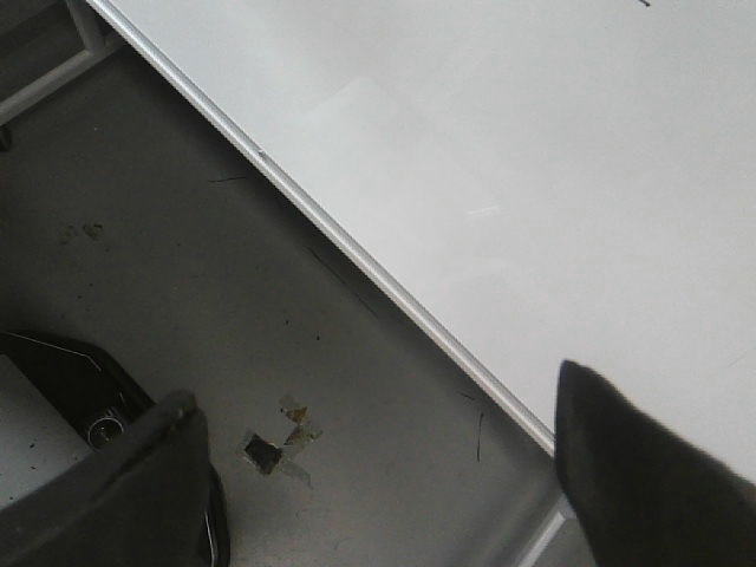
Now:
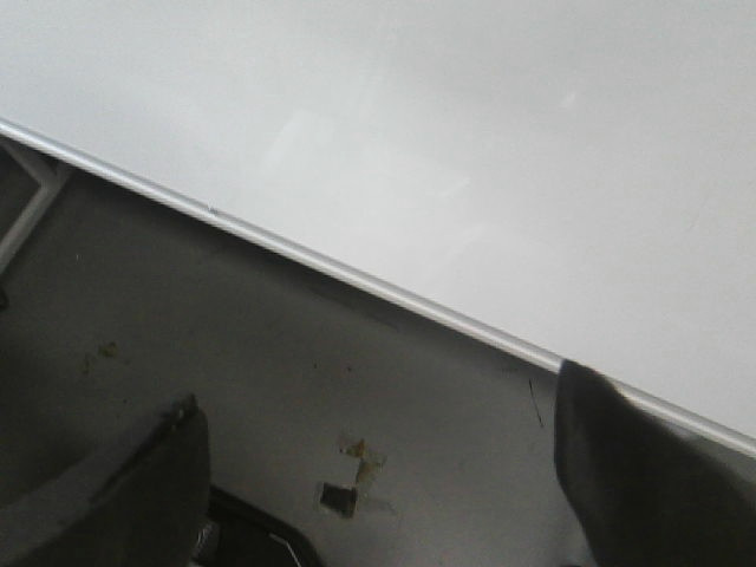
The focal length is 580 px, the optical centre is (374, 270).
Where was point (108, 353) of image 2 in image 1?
[92, 234]
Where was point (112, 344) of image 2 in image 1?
[100, 226]
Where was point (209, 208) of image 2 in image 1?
[258, 150]
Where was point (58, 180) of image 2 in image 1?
[104, 49]
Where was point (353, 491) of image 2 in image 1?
[279, 452]
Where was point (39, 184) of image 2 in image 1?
[84, 46]
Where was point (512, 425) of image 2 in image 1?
[449, 446]
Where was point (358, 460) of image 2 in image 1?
[294, 424]
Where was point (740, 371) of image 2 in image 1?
hidden
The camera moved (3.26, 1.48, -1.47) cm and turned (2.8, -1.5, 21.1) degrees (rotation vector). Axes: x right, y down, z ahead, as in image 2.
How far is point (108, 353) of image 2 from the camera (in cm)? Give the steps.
In image 1: (92, 234)
Lens distortion: small
With the camera's turn undone = (92, 234) rotated by (-2.8, 1.5, -21.1) degrees = (121, 362)
Shift in x = 121 - 108 = 13 px
Pixels from centre = 121 - 374 = -253 px
Depth = (focal length * move right - pixels from centre * move ahead) / shift = (580 * 3.26 - (-253) * (-1.47)) / 13 = (1890.8 - 371.91) / 13 = 1518.89 / 13 = 116.8 cm
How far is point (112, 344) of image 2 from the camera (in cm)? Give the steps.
In image 1: (100, 226)
Lens distortion: small
With the camera's turn undone = (100, 226) rotated by (-2.8, 1.5, -21.1) degrees = (125, 352)
Shift in x = 125 - 112 = 13 px
Pixels from centre = 125 - 374 = -249 px
Depth = (focal length * move right - pixels from centre * move ahead) / shift = (580 * 3.26 - (-249) * (-1.47)) / 13 = (1890.8 - 366.03) / 13 = 1524.77 / 13 = 117.3 cm
